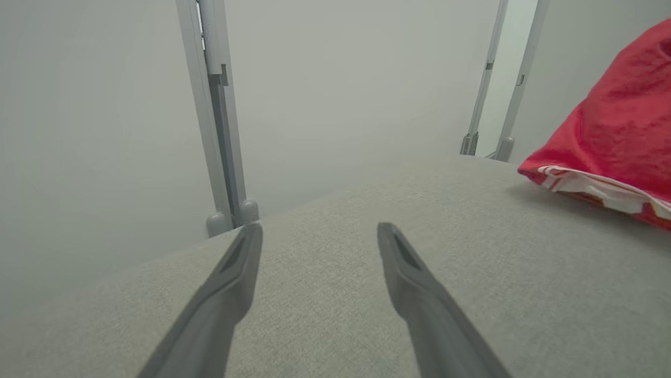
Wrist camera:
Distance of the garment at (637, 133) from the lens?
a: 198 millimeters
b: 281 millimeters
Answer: b
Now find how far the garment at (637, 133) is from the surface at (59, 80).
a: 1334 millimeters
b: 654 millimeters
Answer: b
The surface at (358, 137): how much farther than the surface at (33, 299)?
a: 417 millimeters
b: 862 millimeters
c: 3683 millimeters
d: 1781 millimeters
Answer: a
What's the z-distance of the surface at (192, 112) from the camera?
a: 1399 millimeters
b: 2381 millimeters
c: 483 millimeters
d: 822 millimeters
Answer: c
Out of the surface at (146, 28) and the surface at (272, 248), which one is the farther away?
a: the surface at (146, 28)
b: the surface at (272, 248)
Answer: a
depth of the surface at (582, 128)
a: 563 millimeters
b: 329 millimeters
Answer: b
